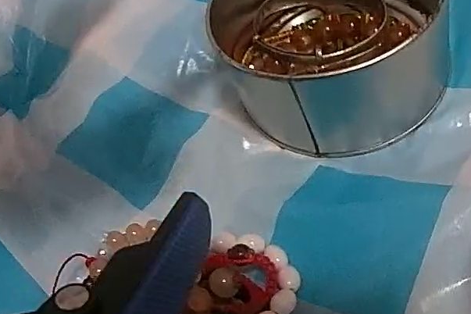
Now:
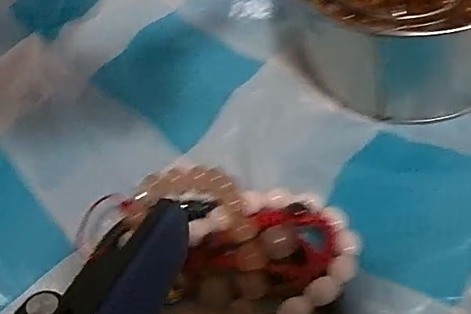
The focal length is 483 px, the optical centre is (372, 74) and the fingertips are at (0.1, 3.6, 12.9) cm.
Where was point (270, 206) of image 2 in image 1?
[217, 250]
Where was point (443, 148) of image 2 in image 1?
[379, 177]
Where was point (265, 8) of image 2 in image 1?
[206, 62]
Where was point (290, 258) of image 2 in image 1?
[236, 297]
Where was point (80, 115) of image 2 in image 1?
[50, 183]
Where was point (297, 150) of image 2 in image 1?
[241, 194]
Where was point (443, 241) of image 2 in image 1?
[380, 268]
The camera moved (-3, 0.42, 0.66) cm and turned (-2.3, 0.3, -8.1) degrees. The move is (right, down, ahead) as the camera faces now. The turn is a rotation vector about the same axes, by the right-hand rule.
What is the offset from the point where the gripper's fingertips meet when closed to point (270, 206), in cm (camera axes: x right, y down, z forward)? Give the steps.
In image 1: (217, 250)
Lens distortion: too large to triangulate
Depth by eye ~ 14.7 cm
Right of the camera ~ -3.2 cm
Down from the camera ~ 4.2 cm
From the fingertips = (right, down, depth) - fingertips = (-3.2, 4.2, 14.7) - (0.1, 3.6, 12.9) = (-3.3, 0.6, 1.8) cm
Is that point where the fingertips would close? no
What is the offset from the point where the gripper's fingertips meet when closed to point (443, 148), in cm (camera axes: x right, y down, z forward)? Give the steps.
In image 1: (379, 177)
Lens distortion: small
With the camera's turn undone = (379, 177) rotated by (2.3, -0.3, 8.1) degrees = (363, 157)
Parallax in x = 363 - 443 = -80 px
Pixels from centre = 363 - 372 = -9 px
Depth = (focal length * move right - pixels from centre * move ahead) / parallax = (483 * (-3) - (-9) * 0.66) / (-80) = (-1449 - (-5.94)) / (-80) = -1443.06 / (-80) = 18.0 cm
Right of the camera = (x - centre x) * depth / focal length = (443 - 372) * 18.0 / 483 = 2.6 cm
Down from the camera = (y - centre y) * depth / focal length = (148 - 74) * 18.0 / 483 = 2.8 cm
From the fingertips = (right, down, depth) - fingertips = (2.6, 2.8, 18.0) - (0.1, 3.6, 12.9) = (2.5, -0.8, 5.1) cm
Is that point where the fingertips would close? no
